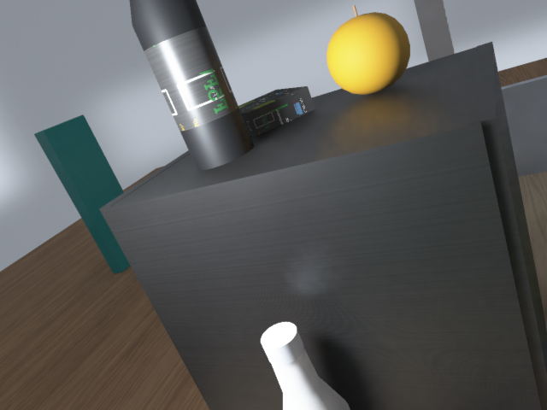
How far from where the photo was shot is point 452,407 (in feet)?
1.181

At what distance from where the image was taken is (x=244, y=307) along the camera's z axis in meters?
0.403

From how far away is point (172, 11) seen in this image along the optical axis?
0.362 m

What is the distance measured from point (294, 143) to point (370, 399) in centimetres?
23.7

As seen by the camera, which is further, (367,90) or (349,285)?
(367,90)

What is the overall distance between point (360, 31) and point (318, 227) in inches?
7.84

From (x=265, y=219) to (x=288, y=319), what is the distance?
10.0 cm

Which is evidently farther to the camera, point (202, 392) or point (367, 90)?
point (202, 392)

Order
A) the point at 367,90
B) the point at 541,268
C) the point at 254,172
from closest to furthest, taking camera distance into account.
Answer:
the point at 254,172
the point at 367,90
the point at 541,268

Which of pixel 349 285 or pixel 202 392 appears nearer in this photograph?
pixel 349 285

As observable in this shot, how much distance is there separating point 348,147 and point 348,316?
0.461 feet

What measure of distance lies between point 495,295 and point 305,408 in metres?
0.168

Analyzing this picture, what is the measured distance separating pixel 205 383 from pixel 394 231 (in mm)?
297

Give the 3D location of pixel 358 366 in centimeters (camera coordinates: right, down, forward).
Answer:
(7.3, 13.9, 38.1)

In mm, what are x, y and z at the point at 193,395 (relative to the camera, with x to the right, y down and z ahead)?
(-298, 712, 1650)

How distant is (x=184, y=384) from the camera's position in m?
1.730

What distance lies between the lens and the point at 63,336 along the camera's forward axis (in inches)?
99.25

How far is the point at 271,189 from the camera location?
0.331 metres

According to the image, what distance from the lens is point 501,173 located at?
0.869 ft

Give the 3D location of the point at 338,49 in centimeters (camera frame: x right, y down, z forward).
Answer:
(6.2, -14.8, 42.0)

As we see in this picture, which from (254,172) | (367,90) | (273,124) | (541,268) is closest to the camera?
(254,172)

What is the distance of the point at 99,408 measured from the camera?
1788 mm

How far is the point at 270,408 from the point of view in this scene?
1.505 ft
